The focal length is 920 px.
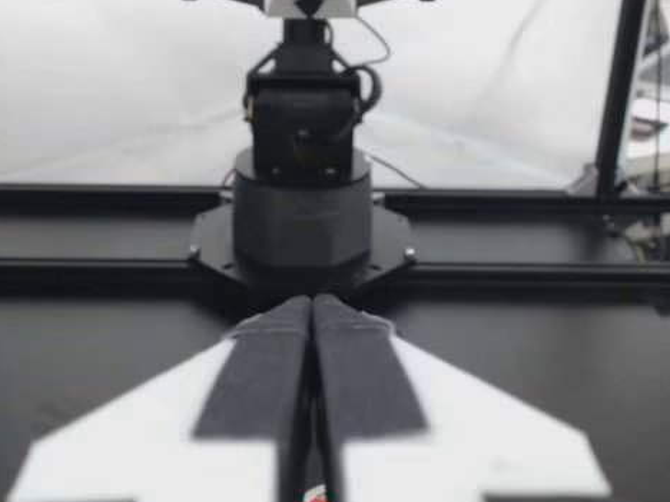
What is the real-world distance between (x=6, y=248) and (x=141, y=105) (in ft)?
0.64

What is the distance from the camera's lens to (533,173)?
3.007 feet

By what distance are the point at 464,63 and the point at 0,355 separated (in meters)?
0.49

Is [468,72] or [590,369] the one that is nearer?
[590,369]

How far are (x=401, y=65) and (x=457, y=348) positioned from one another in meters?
0.33

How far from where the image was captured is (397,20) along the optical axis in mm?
851

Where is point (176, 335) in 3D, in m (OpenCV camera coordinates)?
(-0.116, 0.062, 0.666)

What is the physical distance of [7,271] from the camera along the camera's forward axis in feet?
2.40

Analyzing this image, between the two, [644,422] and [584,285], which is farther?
[584,285]

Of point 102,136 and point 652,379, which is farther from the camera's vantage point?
point 102,136

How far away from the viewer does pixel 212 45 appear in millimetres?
861

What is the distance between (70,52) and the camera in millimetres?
860

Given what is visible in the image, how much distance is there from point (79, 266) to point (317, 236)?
0.682 feet

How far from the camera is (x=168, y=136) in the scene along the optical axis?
89.7 centimetres

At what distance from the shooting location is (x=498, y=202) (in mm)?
867

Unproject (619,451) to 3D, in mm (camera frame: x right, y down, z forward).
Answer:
(171, 121, 549)

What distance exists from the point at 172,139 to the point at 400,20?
247 mm

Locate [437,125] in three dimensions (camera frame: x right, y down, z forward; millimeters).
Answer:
(99, -123, 894)

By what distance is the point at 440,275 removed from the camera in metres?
0.73

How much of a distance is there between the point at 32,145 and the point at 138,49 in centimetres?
14.6

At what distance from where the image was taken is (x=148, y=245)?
2.602ft
